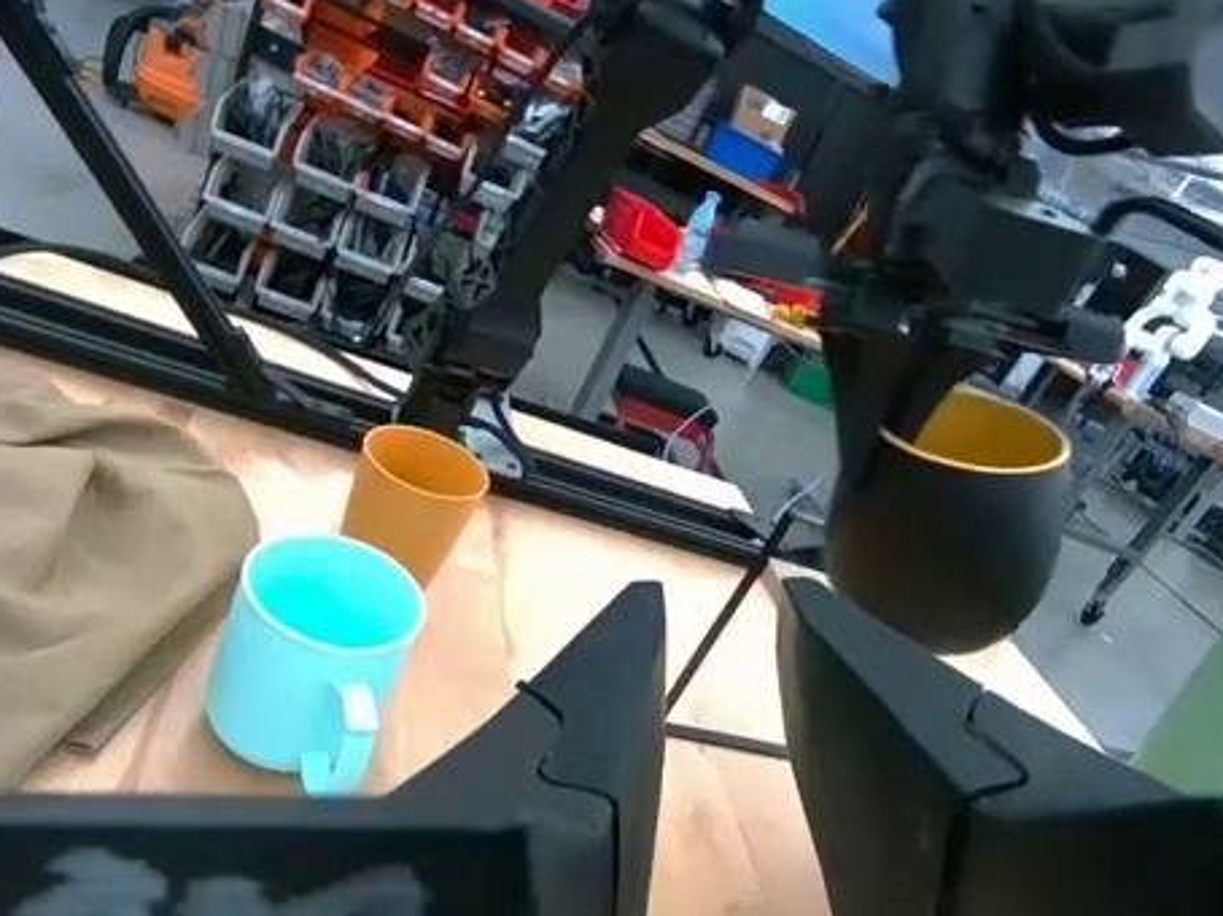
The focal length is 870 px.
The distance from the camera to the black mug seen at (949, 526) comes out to 37.0 centimeters.
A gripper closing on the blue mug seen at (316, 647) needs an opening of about 8.0 centimeters.
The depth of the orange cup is 49.9 centimeters.
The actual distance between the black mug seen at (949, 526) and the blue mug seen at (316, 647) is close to 27.6 centimeters.
